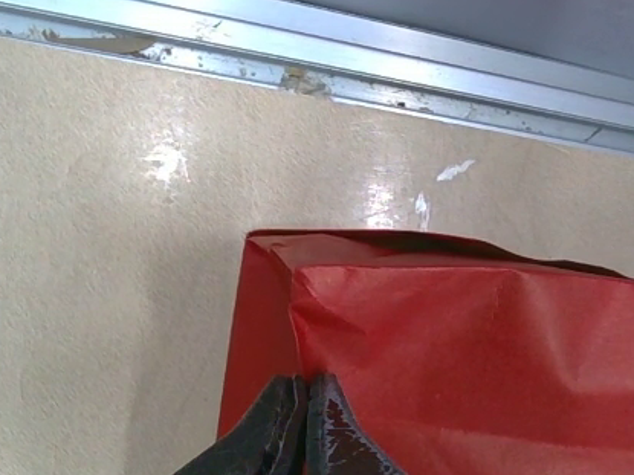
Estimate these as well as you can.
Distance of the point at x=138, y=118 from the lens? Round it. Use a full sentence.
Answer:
The point at x=138, y=118 appears at a camera distance of 20 cm.
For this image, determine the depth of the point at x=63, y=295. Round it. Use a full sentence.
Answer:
The picture puts the point at x=63, y=295 at a depth of 20 cm.
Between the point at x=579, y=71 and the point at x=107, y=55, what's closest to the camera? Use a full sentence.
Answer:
Depth-wise, of the point at x=579, y=71 and the point at x=107, y=55, the nearer is the point at x=107, y=55.
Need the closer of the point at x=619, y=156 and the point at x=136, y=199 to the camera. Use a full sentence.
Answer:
Of the point at x=619, y=156 and the point at x=136, y=199, the one in front from the camera's view is the point at x=136, y=199.
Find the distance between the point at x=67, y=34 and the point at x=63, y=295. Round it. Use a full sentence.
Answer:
Measured point to point, the point at x=67, y=34 and the point at x=63, y=295 are 9 cm apart.
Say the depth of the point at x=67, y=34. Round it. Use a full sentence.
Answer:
The camera sees the point at x=67, y=34 at a depth of 22 cm.
